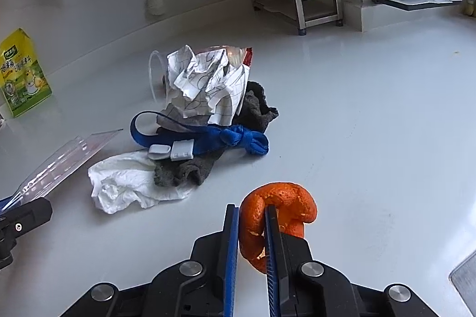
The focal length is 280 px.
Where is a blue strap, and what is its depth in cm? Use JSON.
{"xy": [210, 138], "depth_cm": 21.2}
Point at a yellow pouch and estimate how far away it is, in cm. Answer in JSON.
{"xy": [20, 78], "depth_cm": 45.5}
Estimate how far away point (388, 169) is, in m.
0.191
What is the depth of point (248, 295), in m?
0.147
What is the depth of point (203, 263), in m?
0.081
